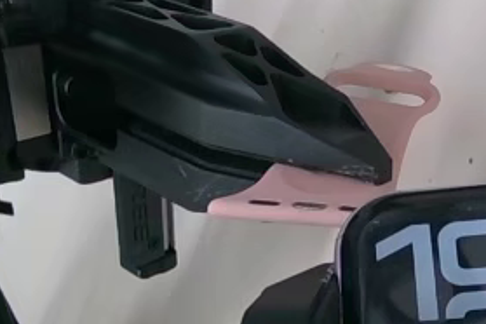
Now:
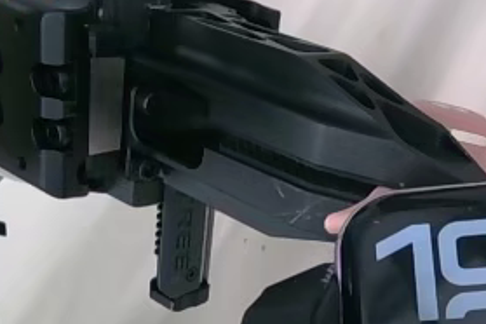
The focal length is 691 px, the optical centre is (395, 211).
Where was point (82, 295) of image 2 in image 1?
[102, 273]
